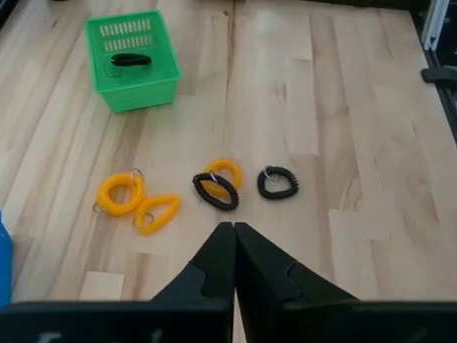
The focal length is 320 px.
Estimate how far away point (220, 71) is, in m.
0.513
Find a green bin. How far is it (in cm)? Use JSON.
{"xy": [135, 86], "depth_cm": 41.8}
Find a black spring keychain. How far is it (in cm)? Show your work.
Location: (272, 170)
Edges: (257, 183), (297, 183)
Apparent size = 297 - 257 = 40 px
Actual size: about 5.1 cm
Depth = focal length * actual size / apparent size = 320 * 5.1 / 40 = 40.8 cm
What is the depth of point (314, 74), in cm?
51.9
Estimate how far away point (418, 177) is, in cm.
43.0
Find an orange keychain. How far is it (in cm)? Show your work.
Location: (170, 199)
Edges: (137, 230), (173, 194)
Apparent size = sqrt((173 - 137)^2 + (230 - 194)^2) = 51 px
Actual size: about 6.0 cm
Depth = focal length * actual size / apparent size = 320 * 6.0 / 51 = 37.6 cm
